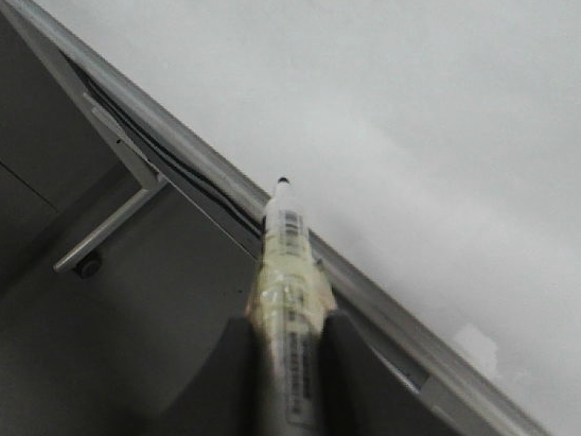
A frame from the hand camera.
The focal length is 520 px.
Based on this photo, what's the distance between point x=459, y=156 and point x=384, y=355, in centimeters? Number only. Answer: 12.1
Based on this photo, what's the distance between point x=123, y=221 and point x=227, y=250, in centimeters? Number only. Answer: 25.5
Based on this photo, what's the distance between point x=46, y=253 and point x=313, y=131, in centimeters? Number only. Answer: 112.8
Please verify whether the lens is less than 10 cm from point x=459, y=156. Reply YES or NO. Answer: NO.
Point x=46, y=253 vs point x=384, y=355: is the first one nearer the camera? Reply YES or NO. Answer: NO.
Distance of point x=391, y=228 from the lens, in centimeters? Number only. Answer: 25.9
